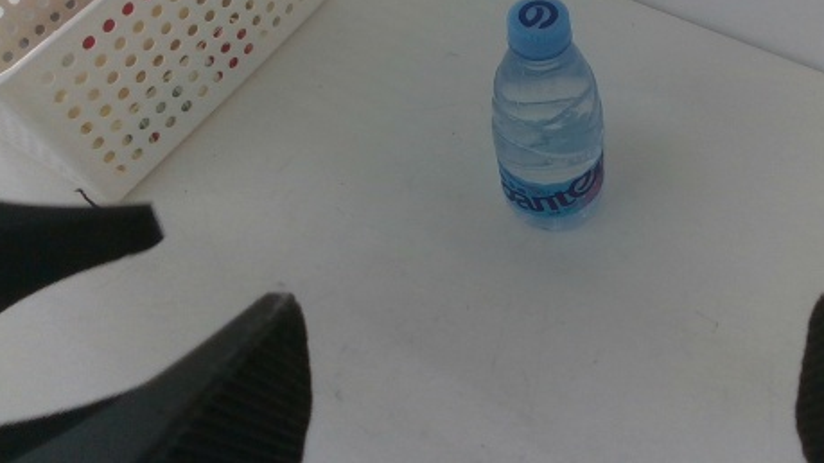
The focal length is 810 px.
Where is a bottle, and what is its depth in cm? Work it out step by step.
Pixel: (548, 103)
Opposite edges: (492, 113), (602, 113)
Size in pixels = 602 − 492 = 110 px
Actual size ≈ 6.0 cm
Distance = focal length × actual size / size in pixels = 810 × 6.0 / 110 = 44.2 cm
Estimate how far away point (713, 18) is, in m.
0.614
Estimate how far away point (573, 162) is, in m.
0.454
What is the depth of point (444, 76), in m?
0.604
